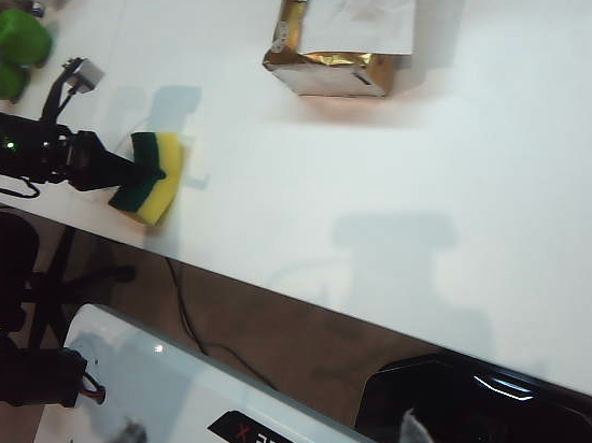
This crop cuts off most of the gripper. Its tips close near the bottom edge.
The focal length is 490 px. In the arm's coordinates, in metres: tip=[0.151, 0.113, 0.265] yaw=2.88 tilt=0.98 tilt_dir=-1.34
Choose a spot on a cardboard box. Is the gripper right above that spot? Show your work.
Cardboard box: at (313, 73)
Spot straight below the gripper: (549, 393)
Error right in the picture ~ -0.140 m
Error up in the picture ~ 0.236 m
Picture right, in the arm's axes = (cos(yaw), sin(yaw)) = (cos(2.88), sin(2.88)) = (-0.966, 0.259)
Picture up, in the arm's axes = (-sin(yaw), cos(yaw)) = (-0.259, -0.966)
Move = error right * picture right + error up * picture up = -0.140 * (-0.966, 0.259) + 0.236 * (-0.259, -0.966) = (0.074, -0.264) m
Goal = tip + move = (0.151, 0.113) + (0.074, -0.264) = (0.225, -0.151) m
Distance to move = sqrt(0.074**2 + (-0.264)**2) = 0.274 m
Lined up (within 0.02 m)? 0.274 >= 0.02, so no
